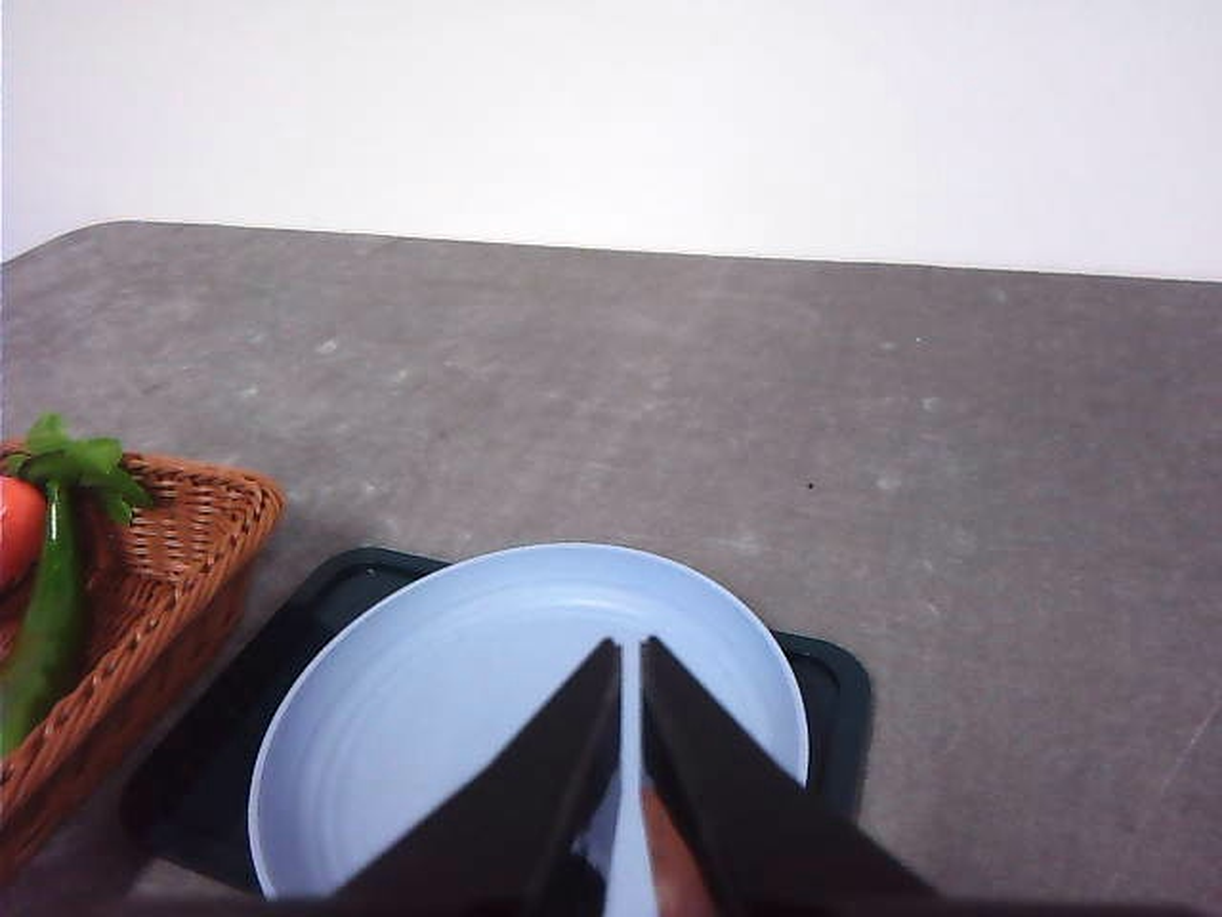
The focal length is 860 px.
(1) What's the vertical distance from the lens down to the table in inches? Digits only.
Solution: 11.6
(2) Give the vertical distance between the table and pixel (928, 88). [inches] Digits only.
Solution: 5.0
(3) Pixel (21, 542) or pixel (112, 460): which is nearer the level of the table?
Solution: pixel (21, 542)
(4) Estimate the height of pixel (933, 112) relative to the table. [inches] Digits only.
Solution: 4.4
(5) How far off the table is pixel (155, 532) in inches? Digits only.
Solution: 1.3
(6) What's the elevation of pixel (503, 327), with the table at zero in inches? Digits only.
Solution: 0.0
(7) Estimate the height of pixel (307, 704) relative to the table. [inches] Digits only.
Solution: 1.1
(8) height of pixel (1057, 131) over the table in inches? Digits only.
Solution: 3.9
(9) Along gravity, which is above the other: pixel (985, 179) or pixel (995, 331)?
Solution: pixel (985, 179)
